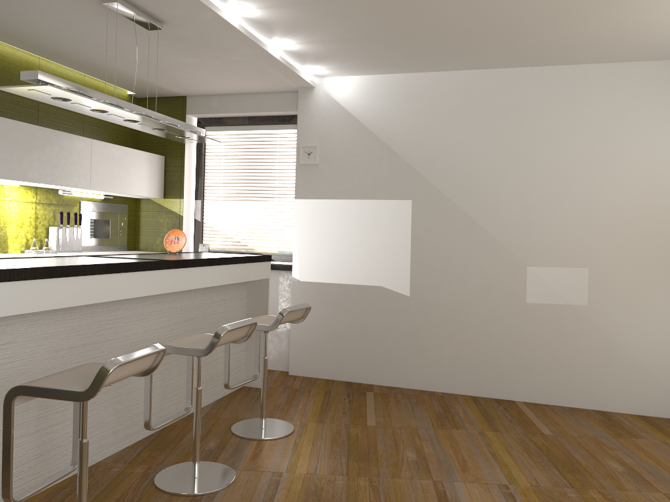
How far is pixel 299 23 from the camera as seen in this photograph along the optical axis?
13.0ft

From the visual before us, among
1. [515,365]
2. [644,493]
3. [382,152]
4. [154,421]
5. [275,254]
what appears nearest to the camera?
[644,493]

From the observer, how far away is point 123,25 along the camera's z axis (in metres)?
3.85

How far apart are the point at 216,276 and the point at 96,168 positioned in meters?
1.77

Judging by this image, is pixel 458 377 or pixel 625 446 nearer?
pixel 625 446

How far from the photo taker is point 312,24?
156 inches

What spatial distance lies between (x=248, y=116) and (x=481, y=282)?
9.20ft

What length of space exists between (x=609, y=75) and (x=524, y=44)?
88cm

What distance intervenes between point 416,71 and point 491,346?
2.42 meters

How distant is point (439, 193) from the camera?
4.98 m

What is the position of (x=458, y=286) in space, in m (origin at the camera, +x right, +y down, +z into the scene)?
(1.05, 0.30, 4.94)

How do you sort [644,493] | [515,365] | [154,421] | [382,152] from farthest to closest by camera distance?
[382,152], [515,365], [154,421], [644,493]

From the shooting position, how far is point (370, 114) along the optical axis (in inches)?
203

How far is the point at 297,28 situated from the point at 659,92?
9.20ft

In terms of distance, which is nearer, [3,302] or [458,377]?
[3,302]

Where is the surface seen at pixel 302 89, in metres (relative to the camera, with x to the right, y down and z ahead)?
(-0.30, -1.49, 5.34)

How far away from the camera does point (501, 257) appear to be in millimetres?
4832

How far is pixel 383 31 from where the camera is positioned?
405 centimetres

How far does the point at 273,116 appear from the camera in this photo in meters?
5.72

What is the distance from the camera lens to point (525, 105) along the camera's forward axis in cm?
476

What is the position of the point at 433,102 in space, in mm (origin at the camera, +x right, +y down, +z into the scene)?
(845, -1272, 4982)

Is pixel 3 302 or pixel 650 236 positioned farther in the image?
pixel 650 236

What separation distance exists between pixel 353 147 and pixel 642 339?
2.84 meters
